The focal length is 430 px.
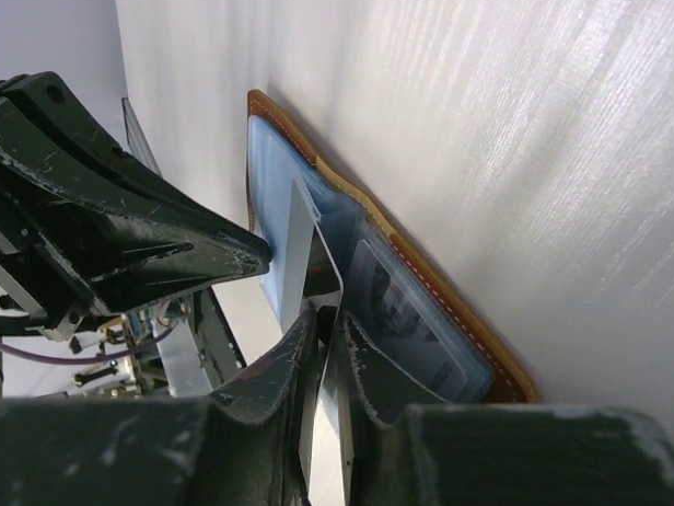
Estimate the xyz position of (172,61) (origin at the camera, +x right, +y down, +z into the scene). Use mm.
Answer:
(-129, -150, 336)

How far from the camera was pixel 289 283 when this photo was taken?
7.24 inches

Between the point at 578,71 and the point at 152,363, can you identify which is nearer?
the point at 578,71

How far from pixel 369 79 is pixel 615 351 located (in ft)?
0.309

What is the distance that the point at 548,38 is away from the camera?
0.078 metres

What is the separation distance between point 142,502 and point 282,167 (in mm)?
146

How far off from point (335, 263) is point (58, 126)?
12.7 centimetres

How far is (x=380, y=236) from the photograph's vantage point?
0.132m

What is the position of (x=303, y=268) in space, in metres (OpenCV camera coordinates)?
(-0.013, 0.006, 0.166)

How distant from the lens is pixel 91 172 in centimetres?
17.3

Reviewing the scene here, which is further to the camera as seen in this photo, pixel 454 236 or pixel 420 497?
pixel 454 236

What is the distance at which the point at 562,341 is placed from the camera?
0.087 metres

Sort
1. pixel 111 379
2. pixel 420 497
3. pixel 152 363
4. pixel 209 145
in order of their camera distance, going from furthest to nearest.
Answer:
pixel 152 363
pixel 111 379
pixel 209 145
pixel 420 497

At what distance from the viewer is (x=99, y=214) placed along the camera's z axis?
0.599ft

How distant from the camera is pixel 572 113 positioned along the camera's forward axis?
7.7 centimetres

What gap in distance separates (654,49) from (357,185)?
8.9 centimetres

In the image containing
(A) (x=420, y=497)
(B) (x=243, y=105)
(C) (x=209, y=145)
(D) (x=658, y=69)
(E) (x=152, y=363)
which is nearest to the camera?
(A) (x=420, y=497)

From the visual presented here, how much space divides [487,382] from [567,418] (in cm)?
7.4

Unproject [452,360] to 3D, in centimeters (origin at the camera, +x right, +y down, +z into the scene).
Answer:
(3.0, 2.8, 11.0)

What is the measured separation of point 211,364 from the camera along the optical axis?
0.414 meters

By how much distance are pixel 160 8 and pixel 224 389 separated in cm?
35.5

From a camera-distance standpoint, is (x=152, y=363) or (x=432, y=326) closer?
(x=432, y=326)

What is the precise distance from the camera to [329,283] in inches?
5.72
